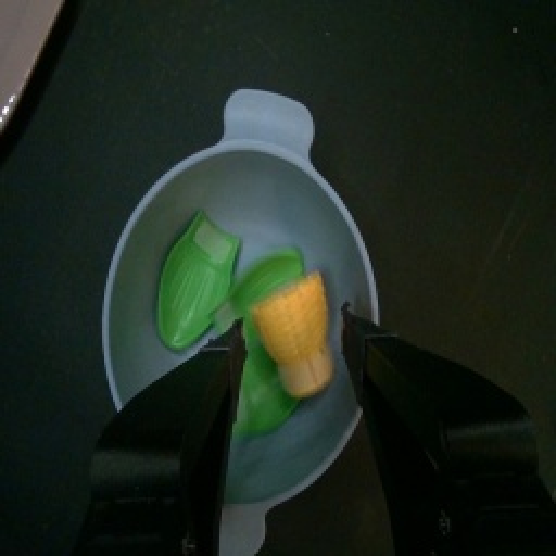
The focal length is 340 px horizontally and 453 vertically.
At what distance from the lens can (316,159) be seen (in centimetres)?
13.4

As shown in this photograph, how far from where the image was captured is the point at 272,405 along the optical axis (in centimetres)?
13.1

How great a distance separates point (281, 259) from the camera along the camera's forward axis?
0.423 ft

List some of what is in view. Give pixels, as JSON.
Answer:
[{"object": "bowl", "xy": [253, 205]}]

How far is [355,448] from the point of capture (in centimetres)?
14.3

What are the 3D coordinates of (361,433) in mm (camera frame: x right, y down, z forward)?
(35, 48, 143)

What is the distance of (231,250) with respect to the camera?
0.425 feet

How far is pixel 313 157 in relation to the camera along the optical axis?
13.4 cm

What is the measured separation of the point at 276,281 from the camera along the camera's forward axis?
0.425 feet

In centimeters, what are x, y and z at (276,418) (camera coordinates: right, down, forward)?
(-0.1, 4.0, 13.0)

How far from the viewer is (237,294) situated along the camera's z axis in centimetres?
12.9
